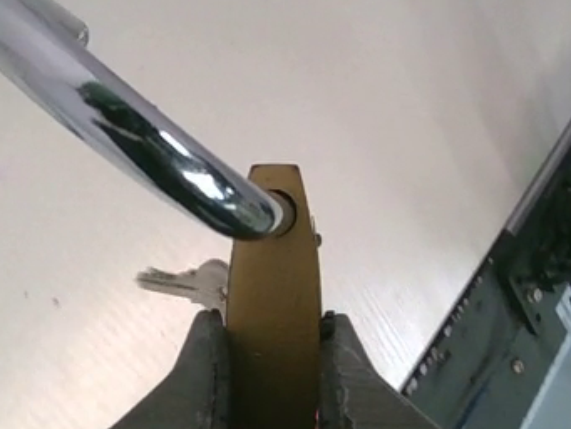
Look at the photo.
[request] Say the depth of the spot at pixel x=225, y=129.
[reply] 364 millimetres
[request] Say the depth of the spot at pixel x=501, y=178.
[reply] 526 millimetres
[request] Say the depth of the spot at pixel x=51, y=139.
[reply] 305 millimetres
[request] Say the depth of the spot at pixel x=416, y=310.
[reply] 459 millimetres
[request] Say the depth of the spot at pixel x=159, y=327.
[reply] 338 millimetres
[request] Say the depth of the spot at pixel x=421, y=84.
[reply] 466 millimetres
